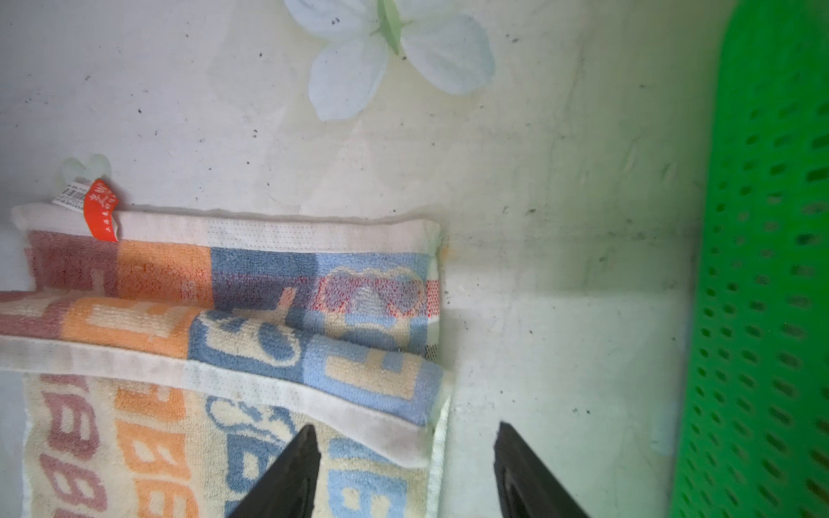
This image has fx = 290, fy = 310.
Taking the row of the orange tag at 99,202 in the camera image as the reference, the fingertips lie below it.
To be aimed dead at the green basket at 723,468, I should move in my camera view down.
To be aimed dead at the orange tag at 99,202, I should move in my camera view up.
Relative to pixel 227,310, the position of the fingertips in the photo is lower.
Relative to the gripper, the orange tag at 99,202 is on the left.
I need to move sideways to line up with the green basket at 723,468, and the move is 4.3 inches right.
